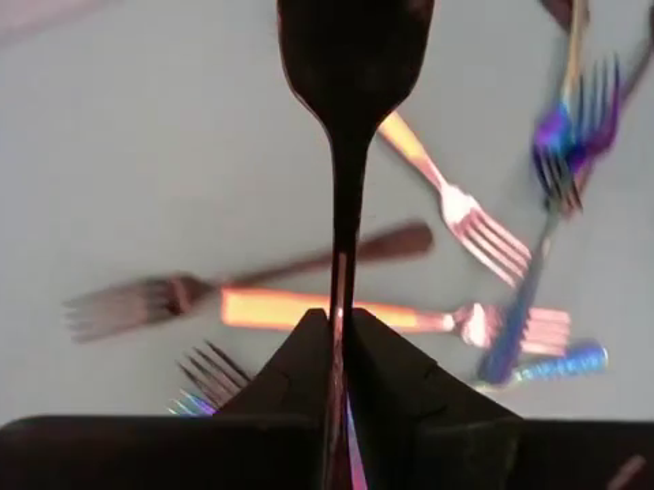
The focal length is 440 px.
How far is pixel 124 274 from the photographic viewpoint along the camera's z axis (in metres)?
0.233

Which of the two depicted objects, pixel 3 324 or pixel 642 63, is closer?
pixel 3 324

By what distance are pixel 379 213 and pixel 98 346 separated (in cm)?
17.4

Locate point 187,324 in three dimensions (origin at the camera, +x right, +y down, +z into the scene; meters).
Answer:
(-0.078, 0.044, 0.239)

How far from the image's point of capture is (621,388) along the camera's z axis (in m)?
0.292

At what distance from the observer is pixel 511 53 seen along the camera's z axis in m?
0.284

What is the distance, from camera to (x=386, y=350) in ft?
0.268

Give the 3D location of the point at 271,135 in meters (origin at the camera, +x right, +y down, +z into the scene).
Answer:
(-0.032, -0.063, 0.252)

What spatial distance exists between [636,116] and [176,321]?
1.035ft

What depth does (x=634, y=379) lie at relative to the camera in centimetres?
29.3

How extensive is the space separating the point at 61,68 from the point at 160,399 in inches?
7.46

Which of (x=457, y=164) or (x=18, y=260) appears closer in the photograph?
(x=18, y=260)

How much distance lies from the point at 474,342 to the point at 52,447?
10.42 inches

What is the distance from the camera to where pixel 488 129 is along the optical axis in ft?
0.915

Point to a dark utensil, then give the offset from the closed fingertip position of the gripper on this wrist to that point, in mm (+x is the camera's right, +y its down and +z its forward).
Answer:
(346, 164), offset (3, -37, -17)

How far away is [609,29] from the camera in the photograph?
0.298m

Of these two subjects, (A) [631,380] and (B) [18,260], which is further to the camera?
(A) [631,380]

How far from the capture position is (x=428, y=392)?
0.066 meters
